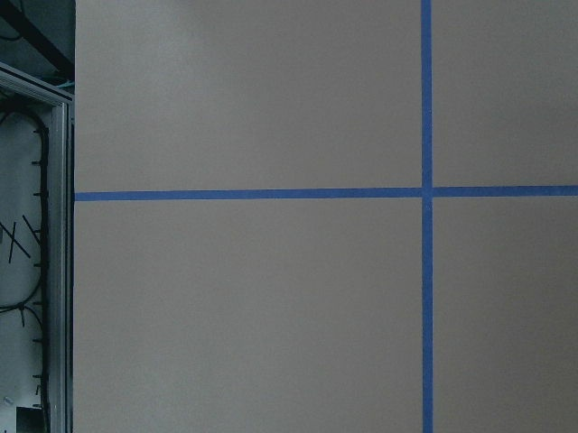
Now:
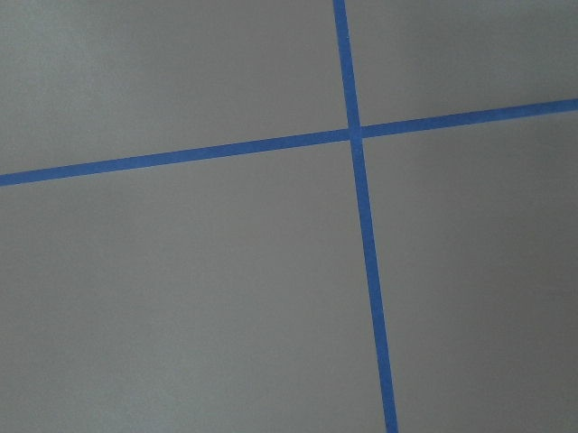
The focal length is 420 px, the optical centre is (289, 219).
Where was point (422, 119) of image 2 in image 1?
[487, 187]
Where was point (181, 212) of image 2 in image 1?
[275, 238]
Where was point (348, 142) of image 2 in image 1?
[420, 198]
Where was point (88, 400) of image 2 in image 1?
[184, 375]
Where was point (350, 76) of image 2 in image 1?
[429, 144]
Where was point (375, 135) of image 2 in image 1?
[444, 196]
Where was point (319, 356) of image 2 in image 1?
[373, 372]
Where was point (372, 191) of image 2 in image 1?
[436, 242]
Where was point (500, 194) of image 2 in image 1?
[549, 259]
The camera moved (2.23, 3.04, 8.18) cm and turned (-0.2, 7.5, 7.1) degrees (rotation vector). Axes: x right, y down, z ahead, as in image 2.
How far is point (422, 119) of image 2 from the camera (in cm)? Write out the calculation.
Match in image 1: (487, 187)
Lens distortion: small
Corrected for the turn = (487, 187) rotated by (0.2, -7.5, -7.1) degrees = (418, 167)
Parallax in y = 167 - 119 = 48 px
Pixels from centre = 167 - 219 = -52 px
Depth = (focal length * move down - pixels from centre * move ahead) / parallax = (420 * 3.04 - (-52) * 8.18) / 48 = (1276.8 - (-425.36)) / 48 = 1702.16 / 48 = 35.5 cm
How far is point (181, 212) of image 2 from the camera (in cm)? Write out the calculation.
Match in image 1: (275, 238)
Lens distortion: small
Corrected for the turn = (275, 238) rotated by (0.2, -7.5, -7.1) degrees = (222, 242)
Parallax in x = 222 - 181 = 41 px
Pixels from centre = 222 - 289 = -67 px
Depth = (focal length * move right - pixels from centre * move ahead) / parallax = (420 * 2.23 - (-67) * 8.18) / 41 = (936.6 - (-548.06)) / 41 = 1484.66 / 41 = 36.2 cm
